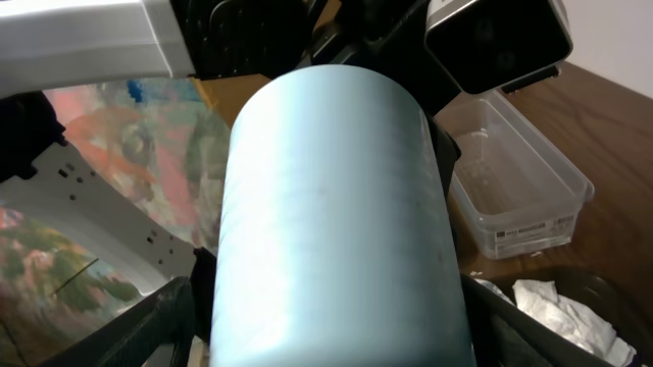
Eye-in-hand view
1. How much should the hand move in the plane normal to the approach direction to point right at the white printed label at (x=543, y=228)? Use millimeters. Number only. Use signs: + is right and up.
266, -147
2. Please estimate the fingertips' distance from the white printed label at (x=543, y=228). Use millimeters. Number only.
407
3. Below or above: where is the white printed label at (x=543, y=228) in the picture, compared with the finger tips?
above
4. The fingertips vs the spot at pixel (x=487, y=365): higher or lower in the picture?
higher
